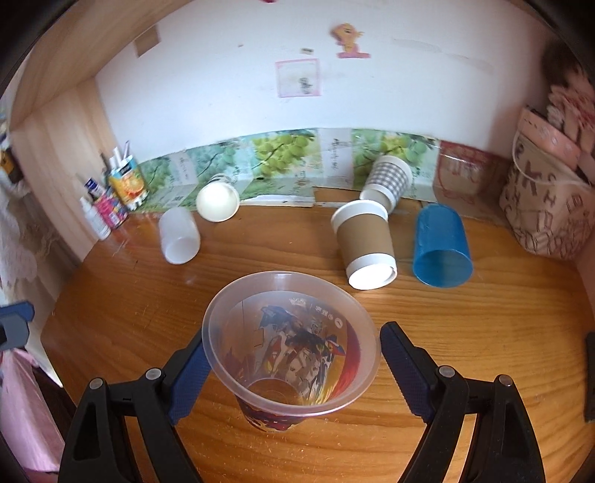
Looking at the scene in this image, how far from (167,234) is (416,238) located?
343 mm

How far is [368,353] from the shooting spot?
0.11m

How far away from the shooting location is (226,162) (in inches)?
17.74

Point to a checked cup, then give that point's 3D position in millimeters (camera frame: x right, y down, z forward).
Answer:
[386,180], at (123, -120, 302)

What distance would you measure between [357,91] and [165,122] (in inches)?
16.43

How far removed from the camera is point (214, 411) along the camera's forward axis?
0.18m

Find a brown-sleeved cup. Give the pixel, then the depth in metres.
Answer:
(366, 245), 0.227 metres

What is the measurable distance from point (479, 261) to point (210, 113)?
21.15 inches

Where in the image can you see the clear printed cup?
[290, 353]

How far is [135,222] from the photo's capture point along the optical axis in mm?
455

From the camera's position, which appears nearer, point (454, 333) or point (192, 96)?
point (454, 333)

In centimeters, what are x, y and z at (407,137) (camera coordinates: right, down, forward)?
(17.8, -21.0, 31.6)

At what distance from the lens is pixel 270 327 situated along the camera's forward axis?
13.2 cm

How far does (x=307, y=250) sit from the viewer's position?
1.011ft

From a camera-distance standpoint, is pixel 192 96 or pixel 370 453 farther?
pixel 192 96

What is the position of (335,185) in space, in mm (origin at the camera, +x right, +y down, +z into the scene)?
(64, -142, 405)

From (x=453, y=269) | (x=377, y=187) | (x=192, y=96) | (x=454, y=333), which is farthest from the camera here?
(x=192, y=96)

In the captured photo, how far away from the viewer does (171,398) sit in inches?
2.40

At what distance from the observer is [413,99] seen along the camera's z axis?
26.5 centimetres

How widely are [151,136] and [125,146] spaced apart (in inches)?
4.90

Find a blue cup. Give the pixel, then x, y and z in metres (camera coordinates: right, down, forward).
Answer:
(440, 246), at (0.143, -0.016, 0.206)
